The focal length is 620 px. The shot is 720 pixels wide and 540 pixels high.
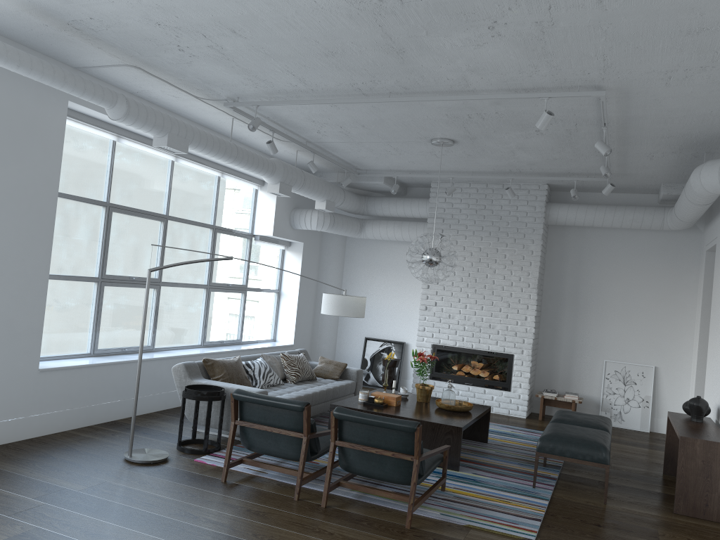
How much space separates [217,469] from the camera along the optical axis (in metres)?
4.98

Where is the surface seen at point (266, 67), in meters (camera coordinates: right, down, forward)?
(-0.75, -1.61, 4.95)

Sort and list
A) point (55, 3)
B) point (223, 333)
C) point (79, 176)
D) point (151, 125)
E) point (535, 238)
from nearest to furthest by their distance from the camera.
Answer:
point (55, 3), point (151, 125), point (535, 238), point (79, 176), point (223, 333)

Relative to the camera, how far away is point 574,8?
137 inches

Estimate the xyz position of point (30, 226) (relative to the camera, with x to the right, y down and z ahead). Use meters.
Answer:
(-2.74, -0.37, 5.18)

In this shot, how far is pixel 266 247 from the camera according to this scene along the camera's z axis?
1655 inches

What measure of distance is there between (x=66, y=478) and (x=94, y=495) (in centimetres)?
42

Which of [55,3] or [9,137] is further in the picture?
[9,137]

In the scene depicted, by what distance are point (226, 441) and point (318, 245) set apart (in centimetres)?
471

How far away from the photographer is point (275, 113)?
6307 mm

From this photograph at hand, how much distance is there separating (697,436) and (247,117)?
4969 mm

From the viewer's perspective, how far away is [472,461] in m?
5.93

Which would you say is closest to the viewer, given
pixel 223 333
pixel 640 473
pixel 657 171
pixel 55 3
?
pixel 55 3

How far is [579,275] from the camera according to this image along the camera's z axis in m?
8.89

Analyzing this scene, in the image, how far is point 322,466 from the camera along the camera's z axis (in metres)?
5.30

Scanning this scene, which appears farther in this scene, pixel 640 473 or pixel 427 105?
pixel 640 473

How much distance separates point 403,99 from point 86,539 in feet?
12.8

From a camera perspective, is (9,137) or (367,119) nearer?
(9,137)

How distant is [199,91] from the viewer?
5804mm

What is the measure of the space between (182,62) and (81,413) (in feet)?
10.9

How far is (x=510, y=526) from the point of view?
4304 mm

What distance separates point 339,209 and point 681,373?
544 centimetres

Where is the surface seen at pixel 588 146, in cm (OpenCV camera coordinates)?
(235, -127, 641)
